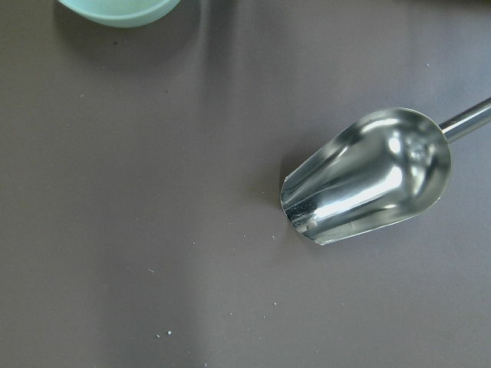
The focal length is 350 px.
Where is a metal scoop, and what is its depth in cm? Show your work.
Pixel: (364, 176)
Edge pixels: (373, 113), (408, 218)
Apparent span = √((408 − 373)² + (218 − 113)²) = 111 px
Physical span ≈ 10.0 cm
Depth = focal length × physical span / apparent span = 350 × 10.0 / 111 = 31.5 cm
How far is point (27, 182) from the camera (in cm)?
32.6
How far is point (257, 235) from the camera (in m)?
0.336
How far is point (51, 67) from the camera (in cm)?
32.8
